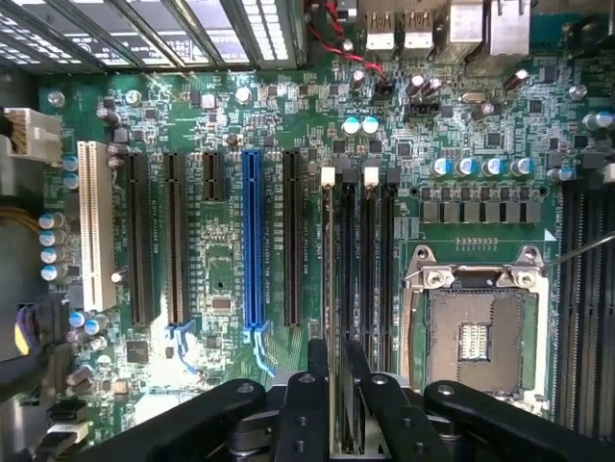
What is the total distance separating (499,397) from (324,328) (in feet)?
0.330

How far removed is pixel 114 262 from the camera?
203 millimetres

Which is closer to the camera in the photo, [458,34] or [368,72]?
[458,34]

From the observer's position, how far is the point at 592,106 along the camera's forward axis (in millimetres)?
191

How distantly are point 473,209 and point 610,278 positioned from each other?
0.082 meters

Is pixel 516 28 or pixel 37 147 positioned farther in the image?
pixel 37 147

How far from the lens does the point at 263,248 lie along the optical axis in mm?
200

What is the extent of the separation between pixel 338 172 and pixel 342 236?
3.3 centimetres

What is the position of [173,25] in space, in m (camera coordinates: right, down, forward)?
(-0.053, -0.084, 0.150)

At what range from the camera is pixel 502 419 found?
8.4cm

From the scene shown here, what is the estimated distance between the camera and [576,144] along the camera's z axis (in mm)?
192

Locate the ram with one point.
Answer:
(331,320)

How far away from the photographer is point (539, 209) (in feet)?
0.624

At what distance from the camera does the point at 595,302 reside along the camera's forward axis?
196mm

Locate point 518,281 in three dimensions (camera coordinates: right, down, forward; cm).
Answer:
(10.8, 2.4, 19.2)

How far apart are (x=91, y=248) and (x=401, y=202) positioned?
16.0 centimetres

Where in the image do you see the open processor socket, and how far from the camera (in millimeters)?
(477, 332), 199 millimeters

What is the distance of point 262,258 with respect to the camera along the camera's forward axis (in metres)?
0.200

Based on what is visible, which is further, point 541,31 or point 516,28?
point 541,31
